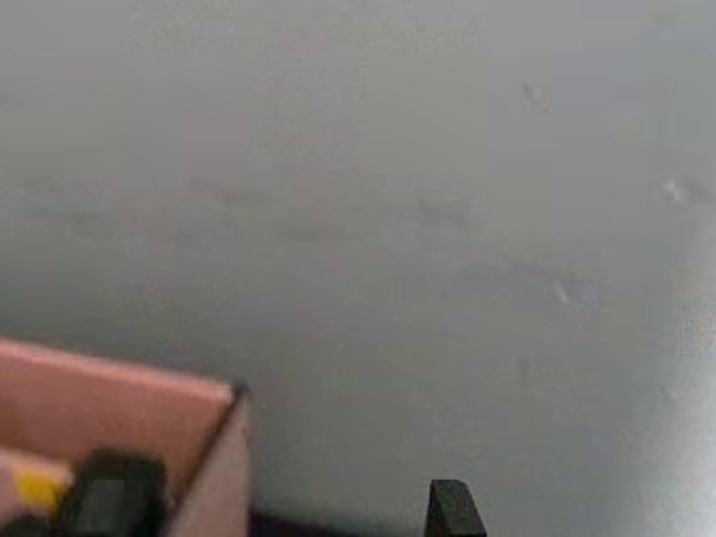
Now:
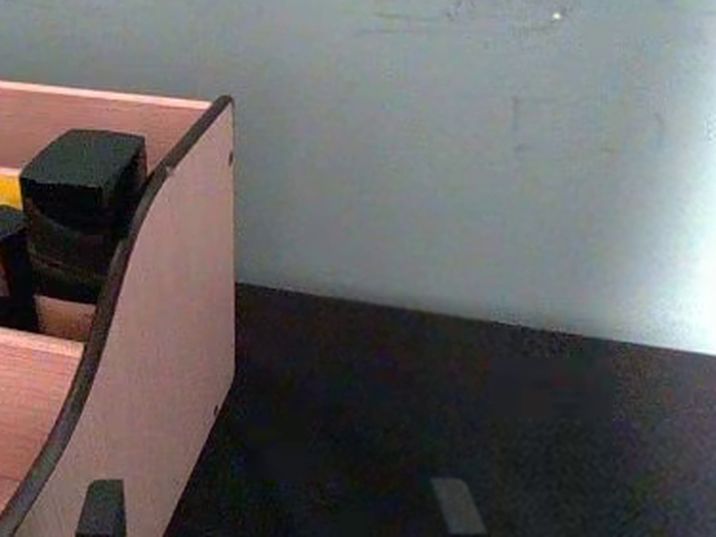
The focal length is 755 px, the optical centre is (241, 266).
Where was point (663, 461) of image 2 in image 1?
out of view
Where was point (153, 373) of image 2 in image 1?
out of view
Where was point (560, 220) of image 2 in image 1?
[568, 472]
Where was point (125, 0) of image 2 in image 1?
[149, 247]
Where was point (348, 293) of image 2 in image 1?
[358, 523]
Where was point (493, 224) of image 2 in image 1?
[502, 471]
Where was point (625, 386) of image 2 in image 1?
out of view
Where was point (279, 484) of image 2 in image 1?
out of view
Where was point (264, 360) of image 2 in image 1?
out of view
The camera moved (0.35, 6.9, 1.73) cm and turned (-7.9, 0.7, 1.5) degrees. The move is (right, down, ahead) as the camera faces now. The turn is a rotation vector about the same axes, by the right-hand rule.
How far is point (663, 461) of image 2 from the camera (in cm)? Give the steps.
In image 1: out of view, so can't triangulate
Estimated depth ≈ 30.8 cm
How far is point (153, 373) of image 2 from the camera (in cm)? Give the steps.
In image 1: out of view, so can't triangulate
Estimated depth ≈ 24.4 cm
